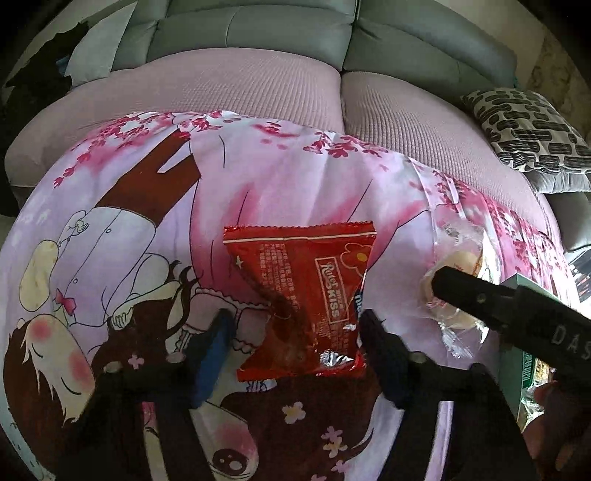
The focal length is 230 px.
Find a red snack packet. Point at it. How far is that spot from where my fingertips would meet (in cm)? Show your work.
Where the fingertips would meet: pixel (294, 313), depth ~ 13.1 cm
Red snack packet: pixel (306, 303), depth ~ 8.6 cm
Forward = object depth - fingertip depth = 8.6 - 13.1 = -4.5 cm
Right of the fingertips ~ 0.5 cm
Down from the fingertips ~ -1.6 cm
Total distance = sqrt(forward**2 + right**2 + down**2) = sqrt((-4.5)**2 + 0.5**2 + (-1.6)**2) = 4.8 cm
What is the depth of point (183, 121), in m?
0.20
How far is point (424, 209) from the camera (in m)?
0.19
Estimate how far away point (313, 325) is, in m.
0.08
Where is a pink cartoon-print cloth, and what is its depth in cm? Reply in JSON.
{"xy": [155, 207], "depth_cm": 13.9}
